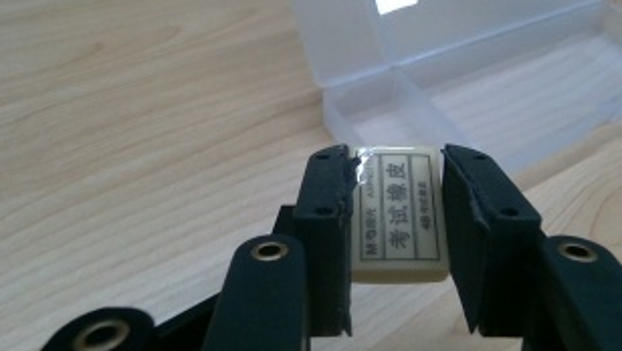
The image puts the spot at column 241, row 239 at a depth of 7.0 inches.
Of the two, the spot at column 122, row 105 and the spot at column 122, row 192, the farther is the spot at column 122, row 105.
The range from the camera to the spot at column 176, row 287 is 6.5 inches.
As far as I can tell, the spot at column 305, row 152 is 8.1 inches from the camera.
